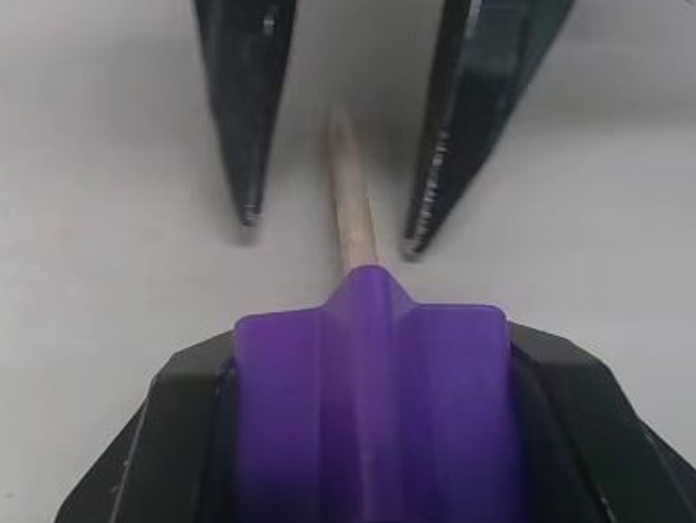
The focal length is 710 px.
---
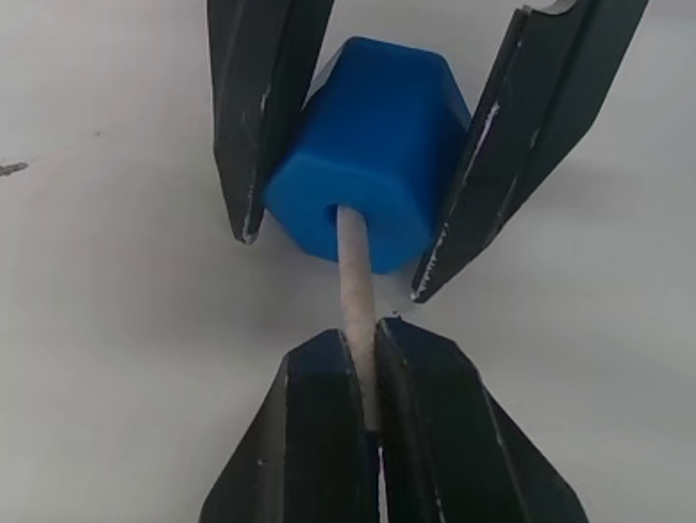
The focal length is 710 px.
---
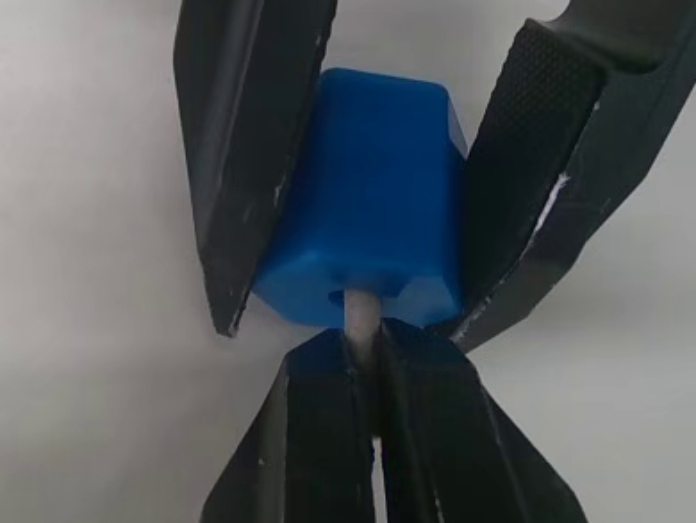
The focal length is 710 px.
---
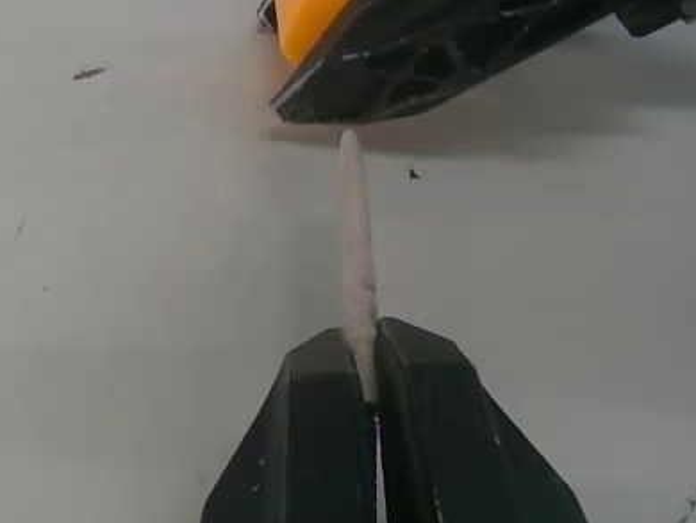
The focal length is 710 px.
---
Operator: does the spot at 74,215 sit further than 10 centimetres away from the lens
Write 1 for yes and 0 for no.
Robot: 1
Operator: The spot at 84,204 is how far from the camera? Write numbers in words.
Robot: fourteen centimetres
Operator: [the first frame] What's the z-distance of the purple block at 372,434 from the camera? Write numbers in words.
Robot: seven centimetres
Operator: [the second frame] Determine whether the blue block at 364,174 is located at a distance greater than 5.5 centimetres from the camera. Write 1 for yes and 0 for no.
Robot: 1
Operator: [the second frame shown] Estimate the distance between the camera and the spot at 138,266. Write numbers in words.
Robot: twelve centimetres
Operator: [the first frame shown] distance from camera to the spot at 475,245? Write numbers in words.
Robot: eleven centimetres
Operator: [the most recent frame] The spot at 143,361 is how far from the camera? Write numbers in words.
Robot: twelve centimetres
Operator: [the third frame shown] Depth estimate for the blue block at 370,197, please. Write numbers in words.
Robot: nine centimetres
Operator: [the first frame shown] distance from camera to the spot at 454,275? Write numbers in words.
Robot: eleven centimetres
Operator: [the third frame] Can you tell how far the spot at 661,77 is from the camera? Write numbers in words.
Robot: eight centimetres
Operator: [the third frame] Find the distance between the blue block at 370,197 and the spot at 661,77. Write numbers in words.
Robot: three centimetres
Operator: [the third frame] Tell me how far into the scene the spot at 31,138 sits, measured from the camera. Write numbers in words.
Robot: eleven centimetres
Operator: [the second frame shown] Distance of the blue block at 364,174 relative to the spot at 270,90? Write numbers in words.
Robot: two centimetres
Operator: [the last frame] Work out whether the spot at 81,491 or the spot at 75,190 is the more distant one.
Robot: the spot at 75,190
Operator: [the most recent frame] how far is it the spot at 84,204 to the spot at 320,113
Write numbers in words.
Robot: five centimetres
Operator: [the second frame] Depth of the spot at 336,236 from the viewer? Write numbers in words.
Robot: twelve centimetres
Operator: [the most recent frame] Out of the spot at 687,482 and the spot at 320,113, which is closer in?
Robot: the spot at 687,482
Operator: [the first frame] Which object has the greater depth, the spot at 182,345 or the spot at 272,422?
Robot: the spot at 182,345
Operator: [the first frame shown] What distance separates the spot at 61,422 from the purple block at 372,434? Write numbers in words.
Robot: five centimetres
